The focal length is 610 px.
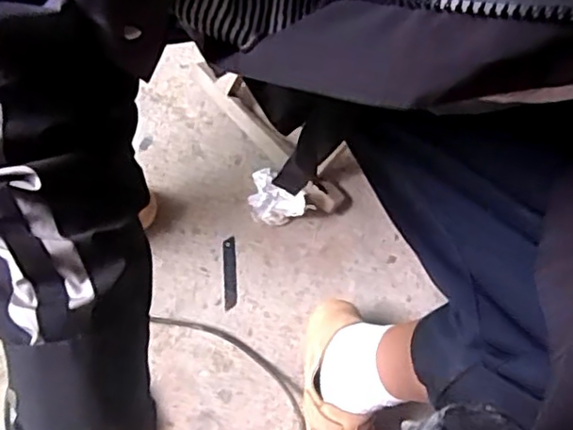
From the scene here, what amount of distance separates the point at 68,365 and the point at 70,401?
1.7 centimetres

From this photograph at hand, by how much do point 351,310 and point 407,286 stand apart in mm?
104

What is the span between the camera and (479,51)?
0.192m

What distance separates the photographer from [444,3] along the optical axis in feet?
0.632

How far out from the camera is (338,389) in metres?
0.672

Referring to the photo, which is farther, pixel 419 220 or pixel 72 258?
pixel 419 220

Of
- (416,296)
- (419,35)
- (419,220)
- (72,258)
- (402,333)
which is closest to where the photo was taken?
(419,35)

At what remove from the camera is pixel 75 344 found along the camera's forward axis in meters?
0.309

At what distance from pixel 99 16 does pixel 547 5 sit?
17.5cm

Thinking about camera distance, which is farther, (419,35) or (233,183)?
(233,183)

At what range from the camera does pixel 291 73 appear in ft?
0.822

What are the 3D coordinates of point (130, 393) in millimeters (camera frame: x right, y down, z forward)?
(-84, 96, 329)

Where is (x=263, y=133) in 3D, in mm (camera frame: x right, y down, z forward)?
(-32, -113, 851)

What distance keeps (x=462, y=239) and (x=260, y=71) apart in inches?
8.26

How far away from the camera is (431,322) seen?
0.521 m

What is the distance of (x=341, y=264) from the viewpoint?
82.1 cm

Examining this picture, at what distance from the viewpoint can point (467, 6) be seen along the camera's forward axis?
0.619ft

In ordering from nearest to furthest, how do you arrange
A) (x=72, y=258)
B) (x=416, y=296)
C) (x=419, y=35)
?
(x=419, y=35)
(x=72, y=258)
(x=416, y=296)

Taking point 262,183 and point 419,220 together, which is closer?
point 419,220

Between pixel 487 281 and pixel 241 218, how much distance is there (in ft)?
1.601

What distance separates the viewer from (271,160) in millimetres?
853

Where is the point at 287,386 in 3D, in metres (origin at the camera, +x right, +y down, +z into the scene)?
(0.002, 0.216, 0.775)

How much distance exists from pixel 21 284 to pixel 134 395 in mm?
84
